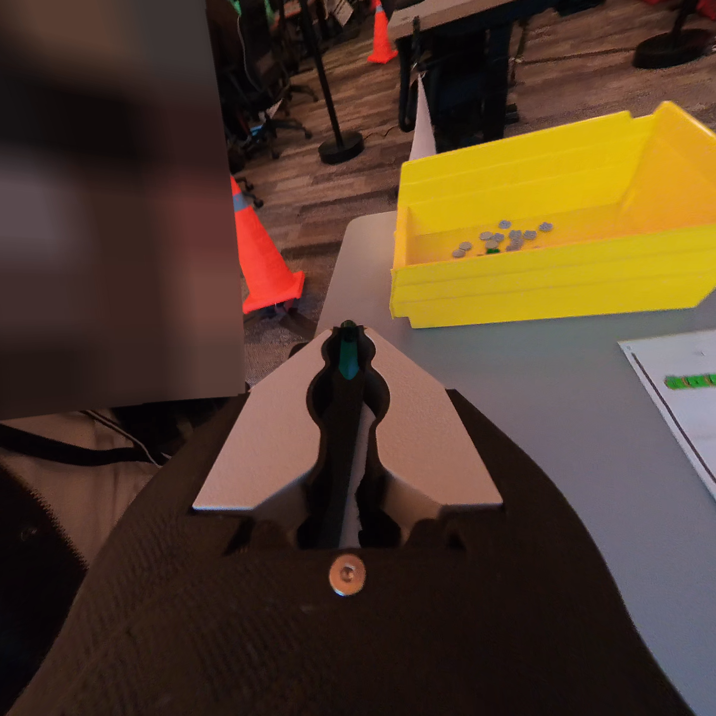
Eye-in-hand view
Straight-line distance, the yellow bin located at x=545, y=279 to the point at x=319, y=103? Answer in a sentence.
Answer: My estimate is 440.4 centimeters.
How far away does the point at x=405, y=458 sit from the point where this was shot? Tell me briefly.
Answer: Maybe 7.4 centimeters.
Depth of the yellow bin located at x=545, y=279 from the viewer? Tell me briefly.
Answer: 28.3 centimeters from the camera.
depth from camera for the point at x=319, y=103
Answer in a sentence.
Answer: I'd estimate 357.2 centimeters.
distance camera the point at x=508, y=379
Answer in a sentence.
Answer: It's roughly 30.6 centimeters from the lens.
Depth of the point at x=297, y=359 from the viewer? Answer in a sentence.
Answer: That's 11.0 centimeters.
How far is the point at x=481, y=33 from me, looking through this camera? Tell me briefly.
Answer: About 123.1 centimeters from the camera.
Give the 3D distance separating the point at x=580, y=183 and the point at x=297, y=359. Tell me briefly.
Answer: Best guess: 46.5 centimeters.
